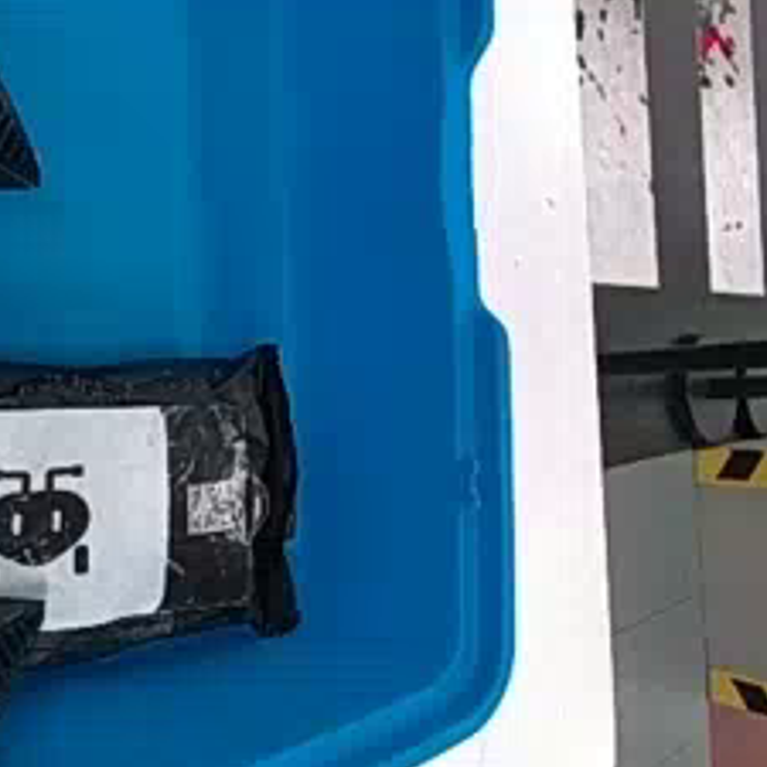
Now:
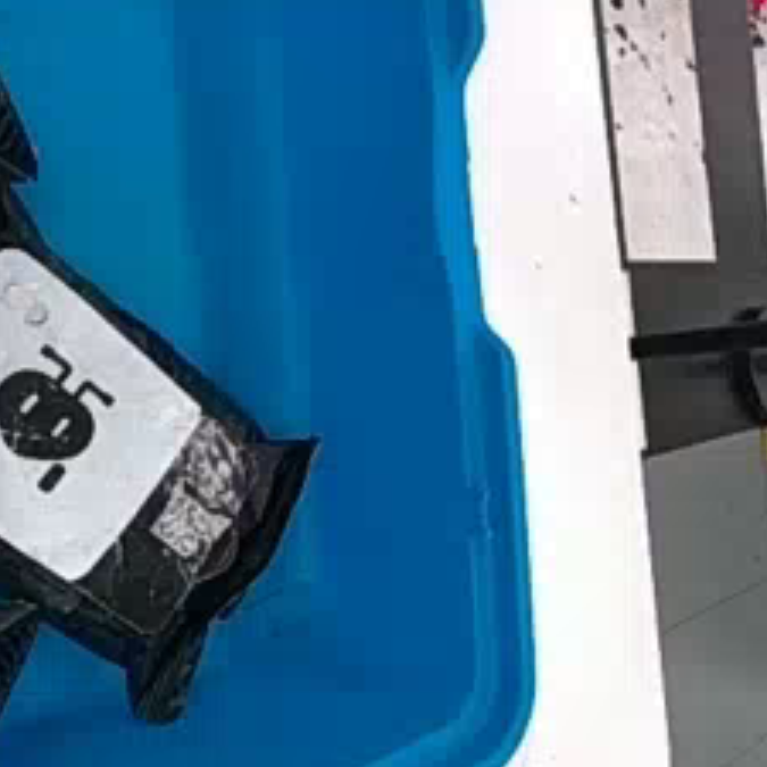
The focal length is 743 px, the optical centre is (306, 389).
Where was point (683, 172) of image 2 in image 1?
[632, 199]
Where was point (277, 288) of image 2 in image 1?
[277, 261]
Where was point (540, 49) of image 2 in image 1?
[526, 57]
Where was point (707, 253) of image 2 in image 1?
[650, 280]
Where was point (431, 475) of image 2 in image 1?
[424, 445]
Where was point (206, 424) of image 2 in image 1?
moved
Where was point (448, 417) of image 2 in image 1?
[443, 390]
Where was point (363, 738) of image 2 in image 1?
[353, 693]
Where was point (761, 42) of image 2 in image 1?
[708, 83]
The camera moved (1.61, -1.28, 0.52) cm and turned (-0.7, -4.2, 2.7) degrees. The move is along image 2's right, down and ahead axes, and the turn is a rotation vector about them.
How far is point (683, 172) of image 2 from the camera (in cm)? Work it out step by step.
In image 1: (632, 199)
Lens distortion: small
Without the rotation = (632, 199) rotated by (0.7, 4.2, -2.7) degrees = (690, 165)
Shift in x = 690 - 683 = 7 px, too small to triangulate
Depth ≈ 185.0 cm
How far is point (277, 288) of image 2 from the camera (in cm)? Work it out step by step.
In image 1: (277, 261)
Lens distortion: small
Without the rotation = (277, 261) rotated by (0.7, 4.2, -2.7) degrees = (325, 252)
Shift in x = 325 - 277 = 48 px
Pixels from centre = 325 - 306 = 19 px
Depth = (focal length · move right - pixels from centre · move ahead) / shift = (743 · 1.61 - 19 · 0.52) / 48 = (1196.23 - 9.88) / 48 = 1186.35 / 48 = 24.7 cm
